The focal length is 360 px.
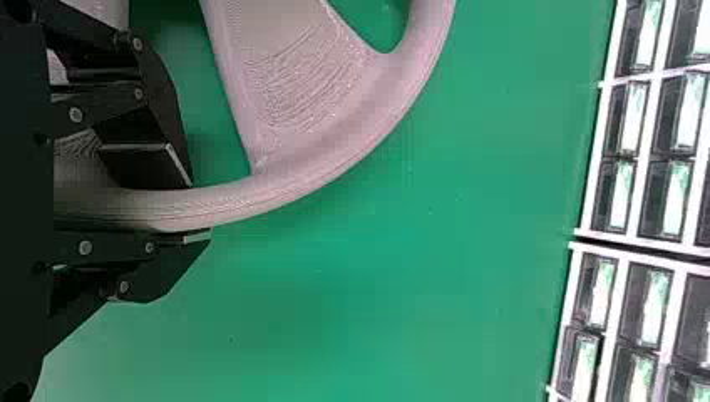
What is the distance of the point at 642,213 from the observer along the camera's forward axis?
341mm

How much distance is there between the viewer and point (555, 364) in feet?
1.269

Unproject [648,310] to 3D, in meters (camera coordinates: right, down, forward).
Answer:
(0.263, 0.096, 0.322)

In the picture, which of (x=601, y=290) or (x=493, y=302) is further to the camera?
(x=601, y=290)

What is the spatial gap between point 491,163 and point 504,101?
5.4 centimetres

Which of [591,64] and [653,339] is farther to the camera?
[591,64]

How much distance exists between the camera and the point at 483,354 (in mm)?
327

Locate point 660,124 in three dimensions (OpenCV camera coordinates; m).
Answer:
(0.286, -0.075, 0.336)

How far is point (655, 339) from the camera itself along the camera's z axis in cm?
31.6

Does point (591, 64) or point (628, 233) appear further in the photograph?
point (591, 64)

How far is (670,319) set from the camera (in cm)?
31.0

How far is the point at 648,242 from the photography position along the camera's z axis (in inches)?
13.18

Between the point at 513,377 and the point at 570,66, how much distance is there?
1.029 feet

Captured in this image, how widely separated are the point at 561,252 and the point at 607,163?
10.2 centimetres

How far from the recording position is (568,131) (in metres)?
0.364

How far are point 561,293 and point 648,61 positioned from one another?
0.812 ft

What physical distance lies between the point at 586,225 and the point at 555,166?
81mm

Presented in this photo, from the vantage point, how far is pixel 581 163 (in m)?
0.382

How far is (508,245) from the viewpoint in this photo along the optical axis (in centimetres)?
32.9

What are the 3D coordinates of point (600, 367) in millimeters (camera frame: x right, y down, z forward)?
(236, 158, 347)

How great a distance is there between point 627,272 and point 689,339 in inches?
2.62
